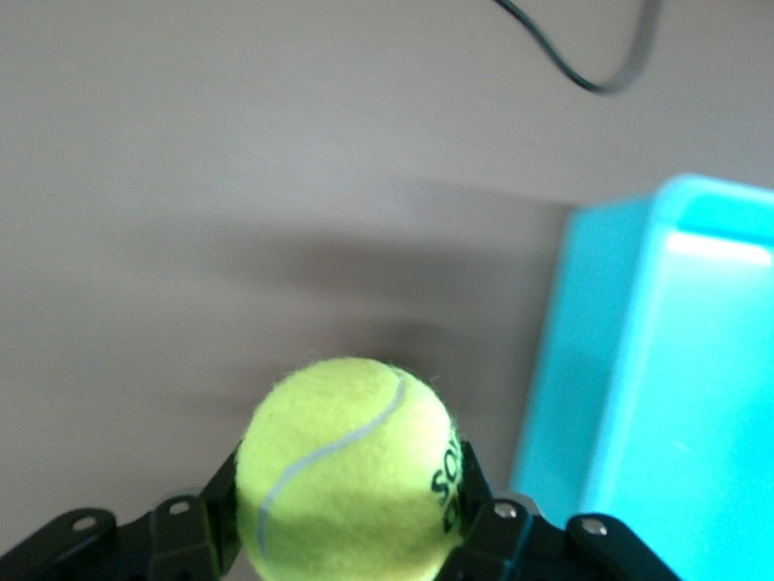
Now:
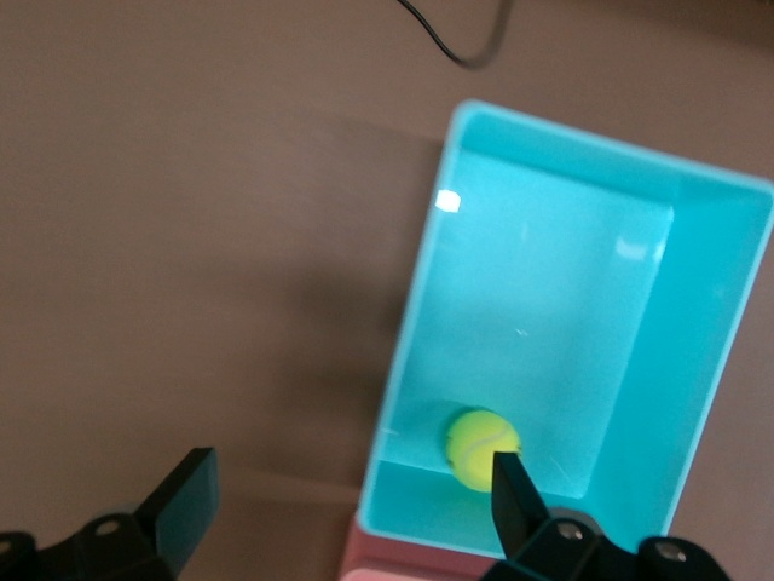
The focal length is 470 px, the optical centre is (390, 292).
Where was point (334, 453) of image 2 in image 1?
out of view
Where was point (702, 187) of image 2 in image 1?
out of view
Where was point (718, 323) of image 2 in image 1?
out of view
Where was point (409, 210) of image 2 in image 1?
[525, 299]
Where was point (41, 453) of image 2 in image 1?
out of view
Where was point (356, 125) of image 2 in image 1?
[447, 189]
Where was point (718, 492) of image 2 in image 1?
out of view
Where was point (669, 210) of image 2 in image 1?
out of view
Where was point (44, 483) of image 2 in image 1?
out of view
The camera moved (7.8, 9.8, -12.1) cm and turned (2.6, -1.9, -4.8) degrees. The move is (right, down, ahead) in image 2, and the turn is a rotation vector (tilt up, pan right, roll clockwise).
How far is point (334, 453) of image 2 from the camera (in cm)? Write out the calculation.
In image 1: out of view, so can't triangulate
Depth by eye ≈ 44.0 cm
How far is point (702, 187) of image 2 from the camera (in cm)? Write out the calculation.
In image 1: out of view, so can't triangulate
Depth by eye ≈ 36.3 cm
